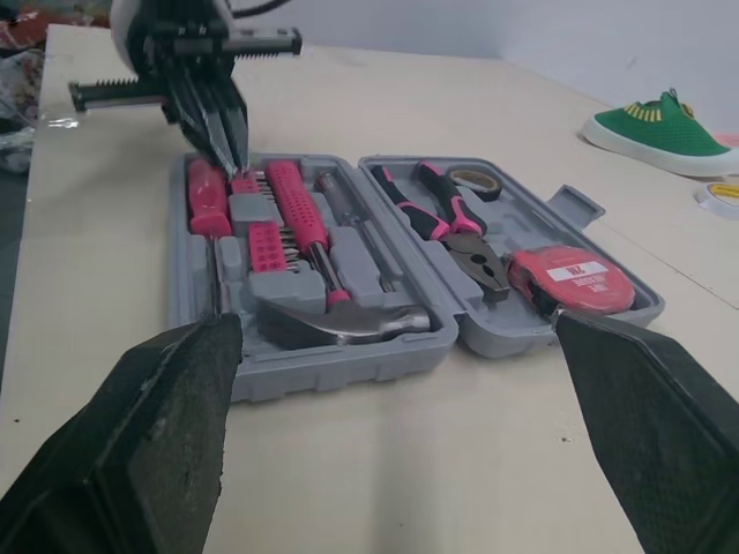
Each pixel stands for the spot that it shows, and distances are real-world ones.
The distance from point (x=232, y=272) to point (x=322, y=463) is 10 centimeters.
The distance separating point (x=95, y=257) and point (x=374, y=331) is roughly 15 centimeters.
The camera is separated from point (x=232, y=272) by 22 centimeters.
